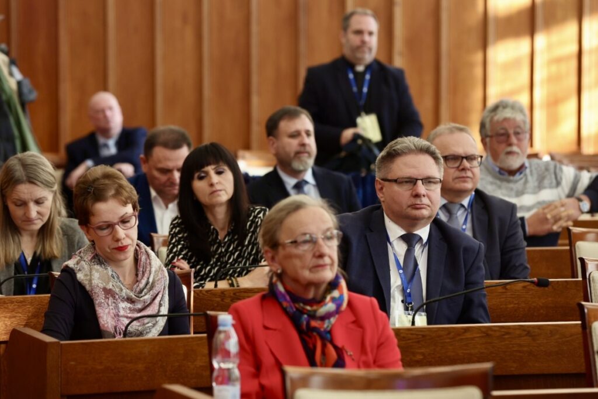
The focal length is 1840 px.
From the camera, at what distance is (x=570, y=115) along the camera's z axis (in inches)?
654

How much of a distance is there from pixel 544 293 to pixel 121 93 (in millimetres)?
9280

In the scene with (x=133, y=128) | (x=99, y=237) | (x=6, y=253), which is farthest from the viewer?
(x=133, y=128)

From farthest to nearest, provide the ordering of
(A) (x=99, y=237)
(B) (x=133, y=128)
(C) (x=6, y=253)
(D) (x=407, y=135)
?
1. (B) (x=133, y=128)
2. (D) (x=407, y=135)
3. (C) (x=6, y=253)
4. (A) (x=99, y=237)

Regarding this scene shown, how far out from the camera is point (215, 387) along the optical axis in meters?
4.45

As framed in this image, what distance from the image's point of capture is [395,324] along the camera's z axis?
6.45 metres

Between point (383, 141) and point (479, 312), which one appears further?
point (383, 141)

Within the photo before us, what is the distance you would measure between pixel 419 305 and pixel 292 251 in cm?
170

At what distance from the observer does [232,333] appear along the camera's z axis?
4.59 meters

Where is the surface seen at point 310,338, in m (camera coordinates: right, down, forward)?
(0.03, 0.37, 4.95)

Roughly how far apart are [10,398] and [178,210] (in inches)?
96.7

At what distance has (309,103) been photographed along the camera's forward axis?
12.8 meters

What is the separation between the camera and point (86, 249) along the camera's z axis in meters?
6.50

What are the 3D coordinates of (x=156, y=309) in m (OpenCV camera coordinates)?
(-0.49, 0.38, 6.37)

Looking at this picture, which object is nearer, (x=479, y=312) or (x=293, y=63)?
(x=479, y=312)

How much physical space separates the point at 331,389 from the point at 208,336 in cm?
146

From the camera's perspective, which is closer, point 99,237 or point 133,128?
point 99,237

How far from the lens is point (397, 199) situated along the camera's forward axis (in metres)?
6.73

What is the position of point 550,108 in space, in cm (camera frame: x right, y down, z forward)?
(227, -82, 1661)

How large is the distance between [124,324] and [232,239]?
2.01 meters

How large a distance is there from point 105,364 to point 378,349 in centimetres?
97

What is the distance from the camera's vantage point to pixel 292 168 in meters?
10.4

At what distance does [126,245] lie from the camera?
634 cm
